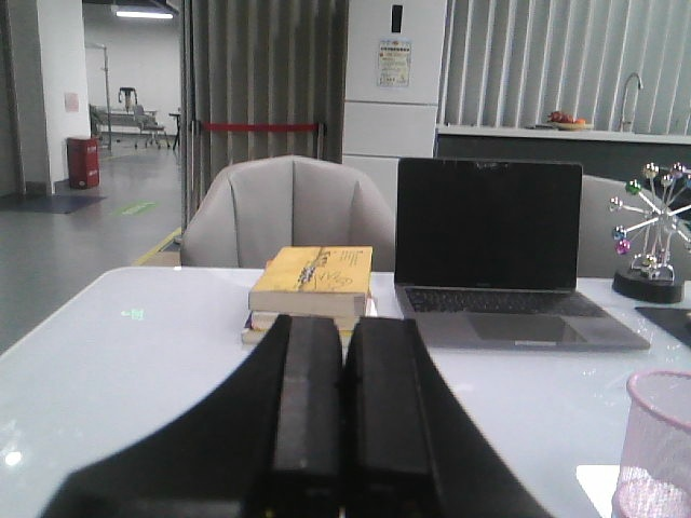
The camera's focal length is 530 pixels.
(1) Give the depth of the spot at pixel (462, 319) relative to the camera. I need it in cm.
Solution: 72.2 centimeters
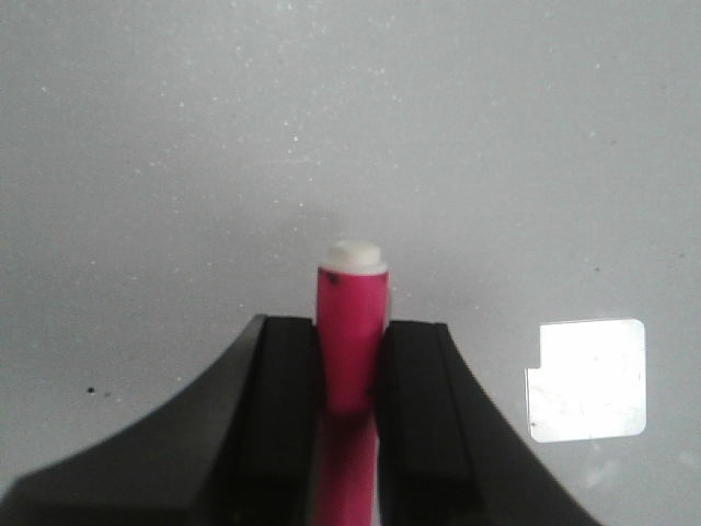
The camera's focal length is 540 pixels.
(2) Give the depth of the spot at pixel (531, 38) relative to the camera. I need it in cm.
Solution: 13.5 centimeters
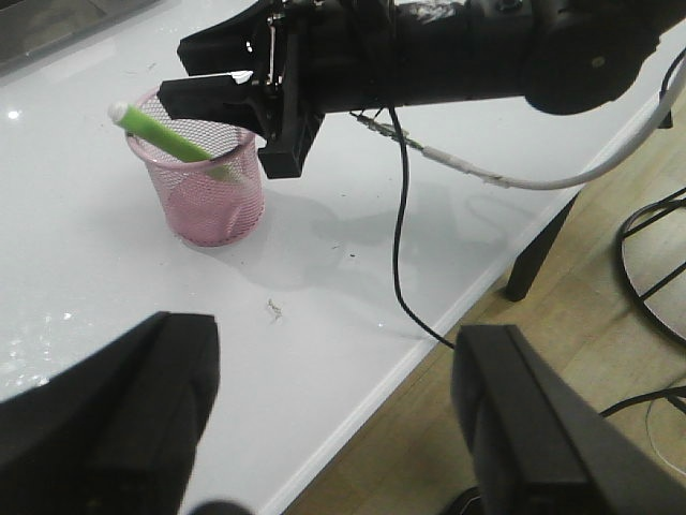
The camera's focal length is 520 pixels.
(3) Give the depth of the spot at pixel (56, 156) relative to the camera. I need it in cm.
Solution: 46.9 centimeters
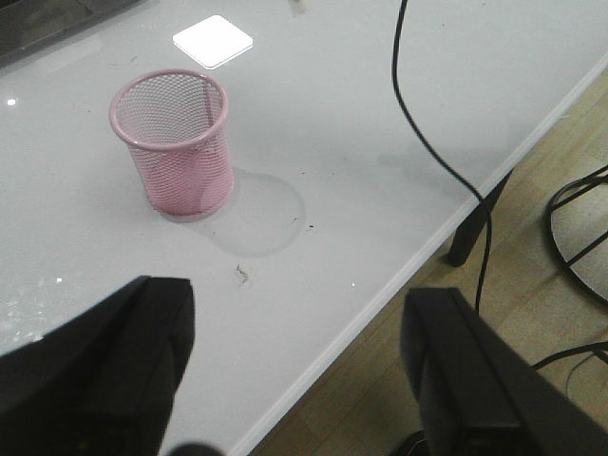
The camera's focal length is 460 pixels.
(4) Give the depth of the spot at pixel (525, 389) relative to the camera. I need it in cm.
Solution: 7.7 centimeters
